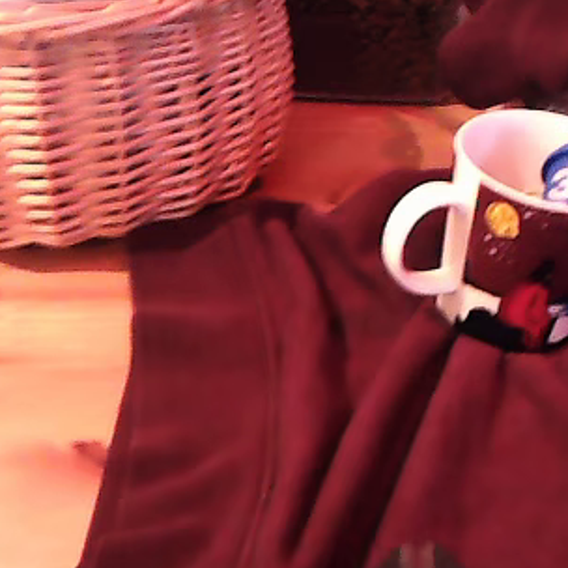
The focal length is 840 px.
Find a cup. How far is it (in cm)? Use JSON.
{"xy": [527, 256], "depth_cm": 33.9}
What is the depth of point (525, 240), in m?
0.33
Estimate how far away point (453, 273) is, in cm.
36.7
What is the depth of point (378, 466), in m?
0.31
